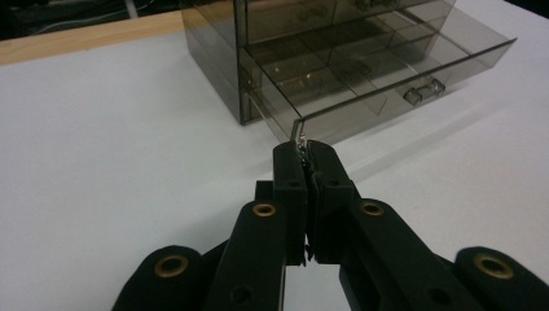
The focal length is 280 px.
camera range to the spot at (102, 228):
18 cm
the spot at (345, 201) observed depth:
8 cm
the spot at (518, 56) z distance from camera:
34 cm
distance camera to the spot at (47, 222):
18 cm
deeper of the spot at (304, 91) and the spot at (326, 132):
the spot at (304, 91)
